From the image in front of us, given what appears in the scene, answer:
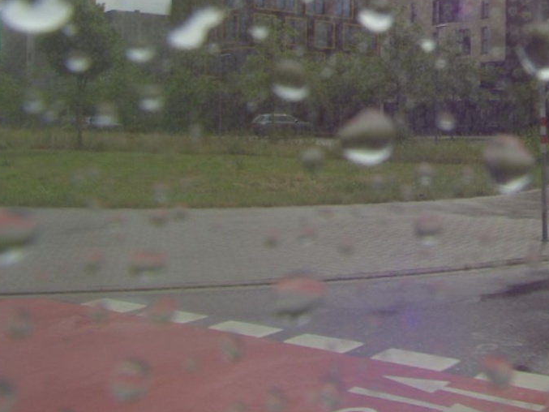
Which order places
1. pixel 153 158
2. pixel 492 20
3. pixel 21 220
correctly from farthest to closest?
pixel 492 20 > pixel 153 158 > pixel 21 220

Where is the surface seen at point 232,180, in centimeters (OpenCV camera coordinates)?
(-86, -56, 1794)

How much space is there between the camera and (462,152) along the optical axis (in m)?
24.5

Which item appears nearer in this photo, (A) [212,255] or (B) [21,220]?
(A) [212,255]

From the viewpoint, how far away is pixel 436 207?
42.0 feet

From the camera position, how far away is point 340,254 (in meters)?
8.47

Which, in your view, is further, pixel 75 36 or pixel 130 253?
pixel 75 36

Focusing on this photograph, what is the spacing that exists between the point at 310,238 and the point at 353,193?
15.8ft

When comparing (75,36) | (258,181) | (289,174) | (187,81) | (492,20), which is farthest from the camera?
(492,20)

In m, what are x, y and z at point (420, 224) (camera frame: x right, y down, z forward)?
(1.89, 0.24, 10.29)

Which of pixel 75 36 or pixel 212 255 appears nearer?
pixel 212 255

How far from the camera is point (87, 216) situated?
11401mm

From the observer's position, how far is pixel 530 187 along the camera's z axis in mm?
15317

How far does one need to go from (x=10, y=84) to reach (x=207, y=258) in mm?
80565

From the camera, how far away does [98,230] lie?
10222mm

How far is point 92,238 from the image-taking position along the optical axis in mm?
9726

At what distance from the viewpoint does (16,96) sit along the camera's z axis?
72.4m

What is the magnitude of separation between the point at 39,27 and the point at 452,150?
17398mm

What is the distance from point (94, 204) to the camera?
12.7 metres

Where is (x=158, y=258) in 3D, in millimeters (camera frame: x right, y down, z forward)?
(-1107, 482, 8431)

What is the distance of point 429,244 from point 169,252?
9.15 ft

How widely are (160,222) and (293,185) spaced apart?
5532 millimetres

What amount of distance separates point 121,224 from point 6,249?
1605mm
